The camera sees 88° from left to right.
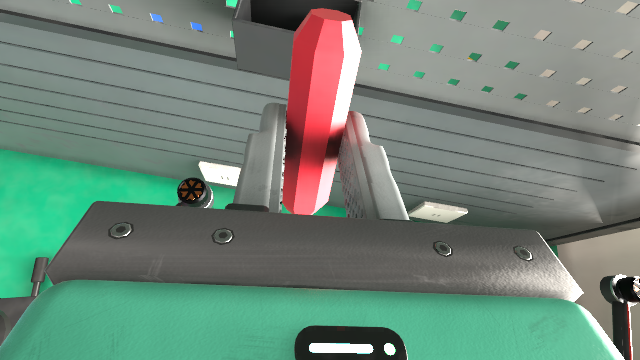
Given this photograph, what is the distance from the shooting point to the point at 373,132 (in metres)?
0.485

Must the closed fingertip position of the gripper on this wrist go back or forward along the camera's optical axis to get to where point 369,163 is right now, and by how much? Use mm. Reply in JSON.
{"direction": "back", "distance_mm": 39}

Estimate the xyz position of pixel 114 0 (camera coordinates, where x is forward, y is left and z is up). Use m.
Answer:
(0.322, 0.200, 0.175)

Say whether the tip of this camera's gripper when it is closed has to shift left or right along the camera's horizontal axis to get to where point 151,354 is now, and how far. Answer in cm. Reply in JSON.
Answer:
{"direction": "left", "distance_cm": 2.2}

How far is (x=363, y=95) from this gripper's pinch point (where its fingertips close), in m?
0.256

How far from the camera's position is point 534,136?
17.37 inches

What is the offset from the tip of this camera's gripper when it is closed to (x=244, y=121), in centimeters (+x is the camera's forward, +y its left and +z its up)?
(34.2, 11.1, 6.2)

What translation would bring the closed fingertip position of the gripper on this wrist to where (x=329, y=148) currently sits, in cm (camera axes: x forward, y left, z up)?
(-1.5, -0.8, -1.3)

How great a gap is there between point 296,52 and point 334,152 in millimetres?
48

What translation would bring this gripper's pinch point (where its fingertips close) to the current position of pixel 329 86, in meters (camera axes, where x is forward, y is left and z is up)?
(-0.036, -0.007, 0.009)

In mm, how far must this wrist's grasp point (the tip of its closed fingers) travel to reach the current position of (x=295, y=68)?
39

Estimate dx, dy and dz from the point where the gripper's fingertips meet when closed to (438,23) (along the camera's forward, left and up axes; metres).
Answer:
(0.135, -0.111, 0.114)

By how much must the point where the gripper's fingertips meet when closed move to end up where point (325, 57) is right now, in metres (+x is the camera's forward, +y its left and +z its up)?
(-0.043, -0.006, 0.017)

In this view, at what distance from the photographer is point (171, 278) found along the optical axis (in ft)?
0.206

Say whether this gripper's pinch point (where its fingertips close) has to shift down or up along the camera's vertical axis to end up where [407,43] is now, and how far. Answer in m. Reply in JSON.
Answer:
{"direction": "up", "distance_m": 0.107}

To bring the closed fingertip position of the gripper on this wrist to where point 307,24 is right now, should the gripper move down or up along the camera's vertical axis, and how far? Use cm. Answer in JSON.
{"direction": "up", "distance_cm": 2.9}

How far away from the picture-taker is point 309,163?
0.150m

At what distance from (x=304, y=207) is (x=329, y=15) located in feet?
0.291

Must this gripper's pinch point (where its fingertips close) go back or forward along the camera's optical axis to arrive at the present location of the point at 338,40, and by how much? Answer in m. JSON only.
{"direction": "back", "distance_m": 0.045}

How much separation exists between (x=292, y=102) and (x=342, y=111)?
0.069 feet
